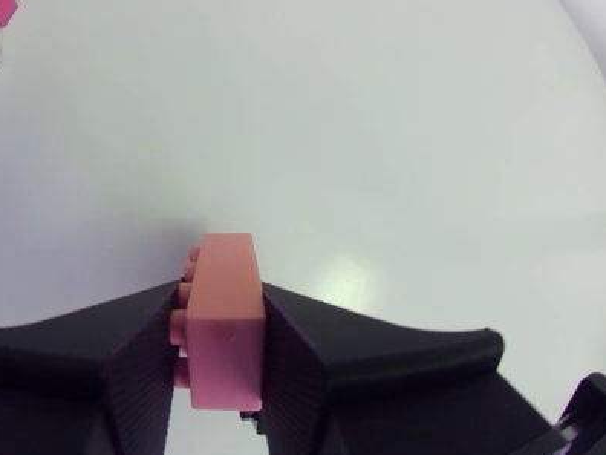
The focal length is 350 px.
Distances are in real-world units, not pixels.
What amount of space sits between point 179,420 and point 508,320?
232mm

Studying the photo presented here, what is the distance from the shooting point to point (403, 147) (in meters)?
0.203

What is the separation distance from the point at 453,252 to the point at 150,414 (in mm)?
194

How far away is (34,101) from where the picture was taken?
138 mm

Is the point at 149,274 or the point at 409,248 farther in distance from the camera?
the point at 409,248

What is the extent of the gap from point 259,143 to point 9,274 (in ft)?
0.492

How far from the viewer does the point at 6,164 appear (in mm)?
132

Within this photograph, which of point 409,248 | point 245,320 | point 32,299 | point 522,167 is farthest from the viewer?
point 522,167

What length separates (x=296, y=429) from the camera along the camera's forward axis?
6.7 cm

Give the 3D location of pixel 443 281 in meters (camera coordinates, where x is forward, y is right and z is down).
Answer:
(0.206, 0.089, 0.034)

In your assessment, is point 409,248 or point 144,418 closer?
point 144,418

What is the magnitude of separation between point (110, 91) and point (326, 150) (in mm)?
121

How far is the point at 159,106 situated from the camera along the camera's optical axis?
0.160 m

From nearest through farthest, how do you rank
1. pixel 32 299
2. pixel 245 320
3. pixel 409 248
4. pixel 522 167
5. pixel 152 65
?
1. pixel 245 320
2. pixel 32 299
3. pixel 152 65
4. pixel 409 248
5. pixel 522 167

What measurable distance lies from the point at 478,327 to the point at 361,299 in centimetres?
10.1

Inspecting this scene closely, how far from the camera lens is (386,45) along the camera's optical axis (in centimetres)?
20.8

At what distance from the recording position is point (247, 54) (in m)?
0.177

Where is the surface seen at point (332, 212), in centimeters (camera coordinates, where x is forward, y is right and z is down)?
(18.5, 1.6, -0.8)

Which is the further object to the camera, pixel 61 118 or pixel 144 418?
pixel 61 118

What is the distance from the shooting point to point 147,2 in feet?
0.527

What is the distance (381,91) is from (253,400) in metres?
0.183

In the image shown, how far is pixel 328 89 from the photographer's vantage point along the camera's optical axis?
0.191 m

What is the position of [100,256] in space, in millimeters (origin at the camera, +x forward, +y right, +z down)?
(147, -96, 16)
